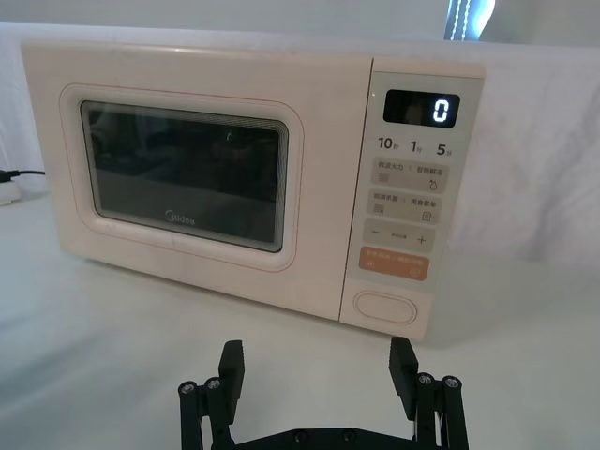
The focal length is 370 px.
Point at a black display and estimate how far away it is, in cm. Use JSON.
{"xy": [407, 107], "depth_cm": 27.6}
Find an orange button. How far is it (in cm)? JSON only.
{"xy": [376, 260], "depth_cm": 32.6}
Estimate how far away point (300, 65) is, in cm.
28.8
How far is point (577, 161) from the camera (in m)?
0.564
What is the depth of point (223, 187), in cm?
35.6
